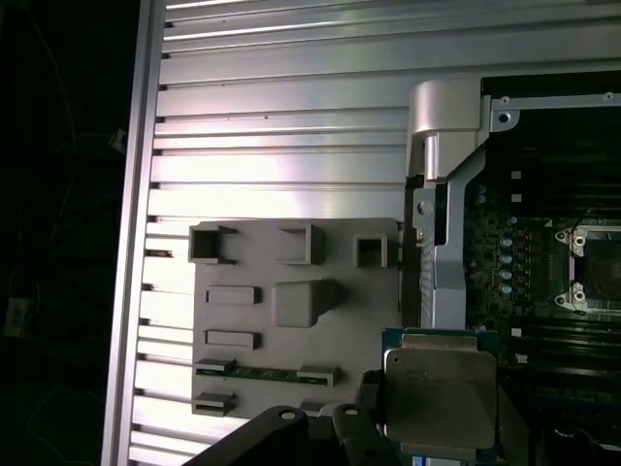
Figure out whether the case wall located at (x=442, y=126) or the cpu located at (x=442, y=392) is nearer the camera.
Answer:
The cpu.
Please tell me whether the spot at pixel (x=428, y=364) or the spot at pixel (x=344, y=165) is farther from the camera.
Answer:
The spot at pixel (x=344, y=165).
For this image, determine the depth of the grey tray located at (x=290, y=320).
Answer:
24.7 cm.
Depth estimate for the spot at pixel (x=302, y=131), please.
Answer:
39.4 cm.
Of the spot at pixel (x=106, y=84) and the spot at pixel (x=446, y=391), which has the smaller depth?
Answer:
The spot at pixel (x=446, y=391).
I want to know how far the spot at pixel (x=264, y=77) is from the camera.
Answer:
40.9 cm.
